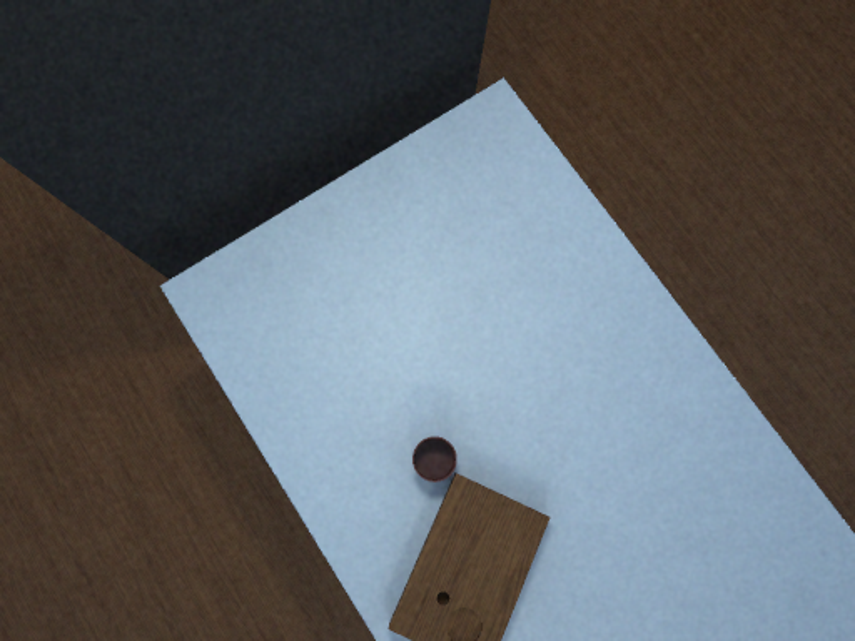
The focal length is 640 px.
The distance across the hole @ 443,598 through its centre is 17 millimetres.
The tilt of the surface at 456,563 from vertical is 90°.
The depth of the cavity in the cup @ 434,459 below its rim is 48 millimetres.
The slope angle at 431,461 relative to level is 0°.
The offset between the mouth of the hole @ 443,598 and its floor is 22 millimetres.
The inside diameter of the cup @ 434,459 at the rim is 56 millimetres.
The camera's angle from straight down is 12°.
